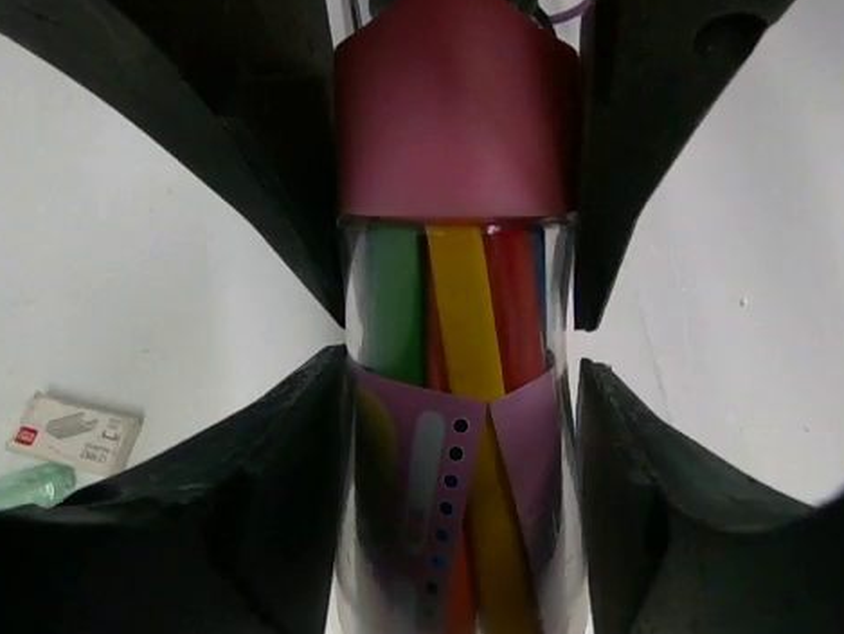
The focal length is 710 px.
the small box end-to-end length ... 54 mm
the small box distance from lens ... 354 mm
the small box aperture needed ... 29 mm
